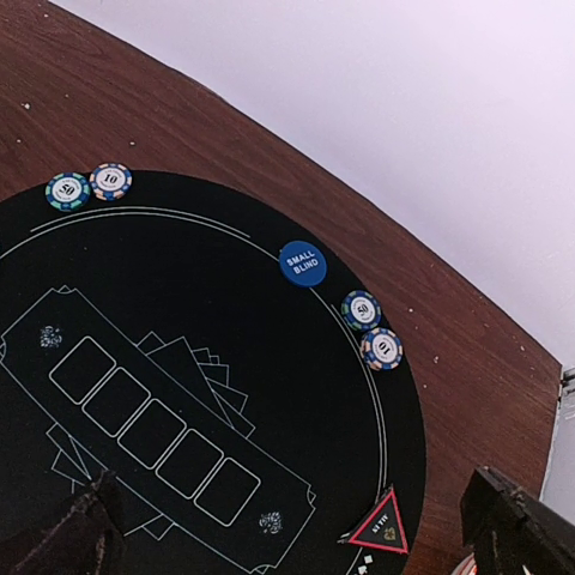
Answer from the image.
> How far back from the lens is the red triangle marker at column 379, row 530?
Around 28.9 cm.
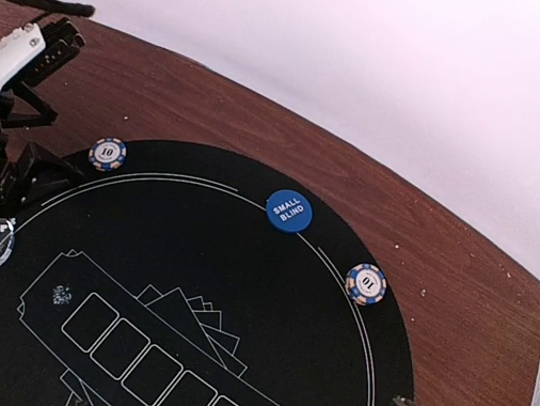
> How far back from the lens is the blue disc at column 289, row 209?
Around 36.5 cm.
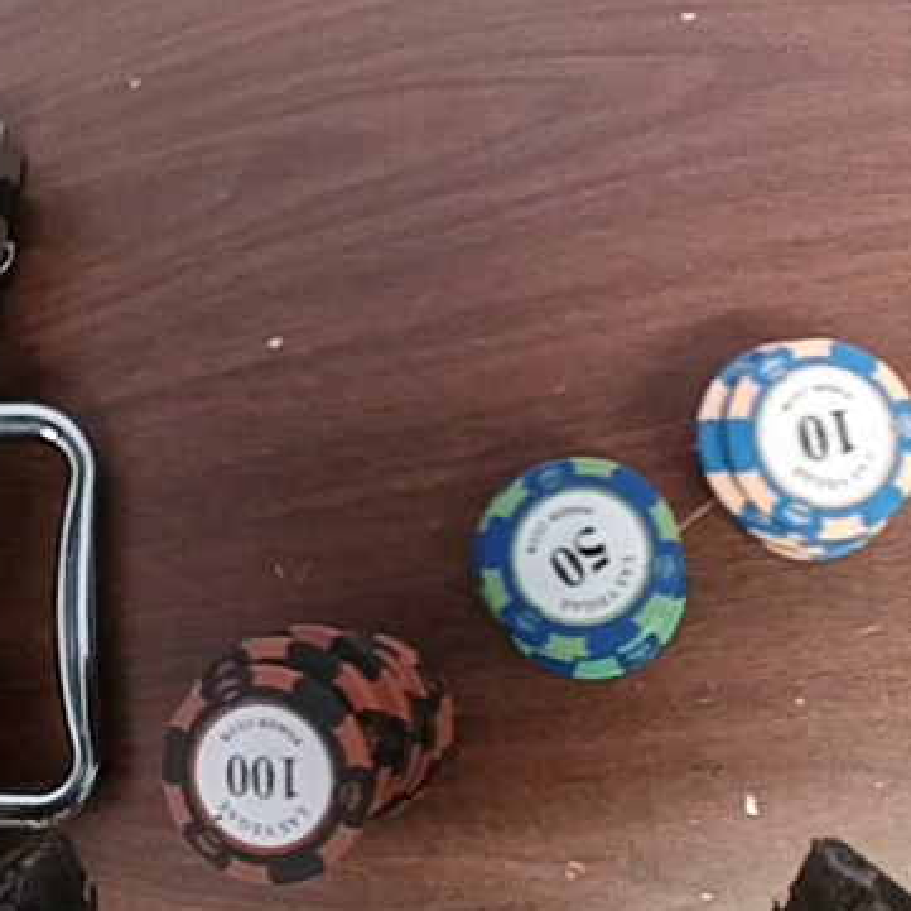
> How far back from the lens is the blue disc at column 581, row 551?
Around 16.5 cm.
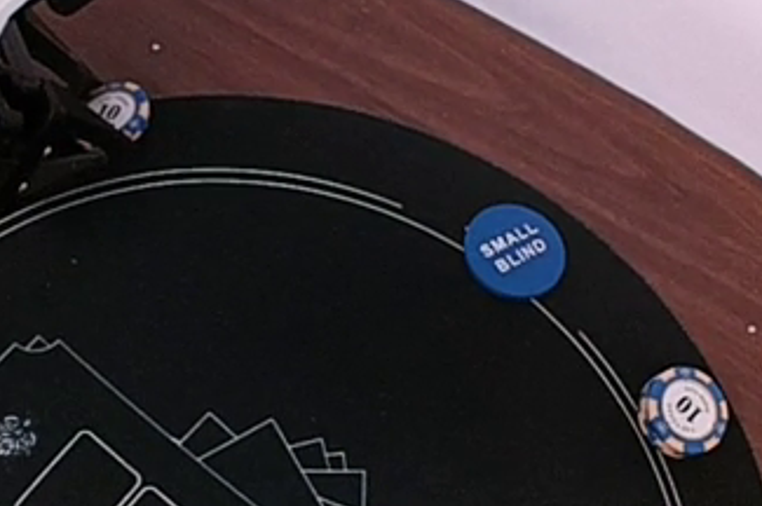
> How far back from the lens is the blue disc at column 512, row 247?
Around 36.5 cm.
